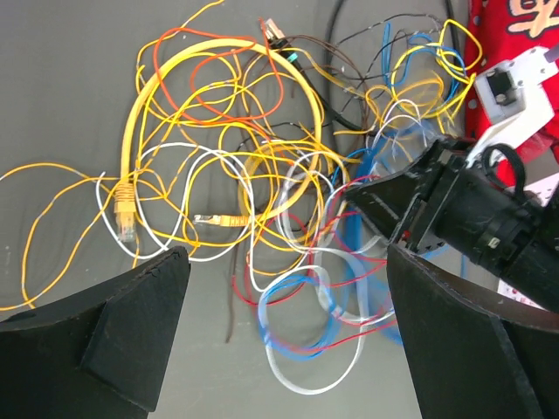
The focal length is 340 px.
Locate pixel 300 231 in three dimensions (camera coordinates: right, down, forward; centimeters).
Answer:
(1.6, 2.1, 32.9)

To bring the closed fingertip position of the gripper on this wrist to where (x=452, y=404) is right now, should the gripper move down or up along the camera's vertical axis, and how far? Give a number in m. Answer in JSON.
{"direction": "down", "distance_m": 0.033}

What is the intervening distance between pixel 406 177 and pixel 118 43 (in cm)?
25.4

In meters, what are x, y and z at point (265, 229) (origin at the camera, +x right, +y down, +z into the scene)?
(-0.016, 0.017, 0.306)

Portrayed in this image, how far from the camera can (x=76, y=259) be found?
24.4 cm

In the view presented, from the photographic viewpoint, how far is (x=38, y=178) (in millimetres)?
236

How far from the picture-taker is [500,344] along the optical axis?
0.07 meters

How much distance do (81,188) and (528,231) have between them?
0.30 metres

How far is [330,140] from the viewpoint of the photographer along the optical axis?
34.8 cm

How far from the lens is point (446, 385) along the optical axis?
0.09 m

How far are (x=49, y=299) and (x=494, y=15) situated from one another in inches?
22.41

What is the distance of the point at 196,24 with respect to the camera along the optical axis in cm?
29.4

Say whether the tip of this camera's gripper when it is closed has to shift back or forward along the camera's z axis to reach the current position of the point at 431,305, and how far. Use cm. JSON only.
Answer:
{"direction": "back", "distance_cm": 4.7}

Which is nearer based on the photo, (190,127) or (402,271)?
(402,271)

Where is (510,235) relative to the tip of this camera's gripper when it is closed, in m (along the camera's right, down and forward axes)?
(0.142, -0.003, 0.064)

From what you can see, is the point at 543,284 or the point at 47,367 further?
the point at 543,284

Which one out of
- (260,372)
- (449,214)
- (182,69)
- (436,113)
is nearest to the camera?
(449,214)

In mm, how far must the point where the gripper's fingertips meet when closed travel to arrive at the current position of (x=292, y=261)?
178

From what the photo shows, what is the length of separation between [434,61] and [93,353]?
0.48 meters

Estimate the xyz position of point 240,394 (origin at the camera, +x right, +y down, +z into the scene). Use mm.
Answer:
(-38, 163, 298)

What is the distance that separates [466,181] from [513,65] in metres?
0.09

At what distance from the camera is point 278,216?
31.3 cm

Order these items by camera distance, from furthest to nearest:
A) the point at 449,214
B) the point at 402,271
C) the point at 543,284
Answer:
the point at 449,214
the point at 543,284
the point at 402,271

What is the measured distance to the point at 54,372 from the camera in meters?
0.07

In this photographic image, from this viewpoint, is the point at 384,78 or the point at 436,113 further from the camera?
the point at 436,113

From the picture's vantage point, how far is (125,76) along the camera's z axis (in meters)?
0.27

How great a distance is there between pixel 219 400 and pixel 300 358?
8.2cm
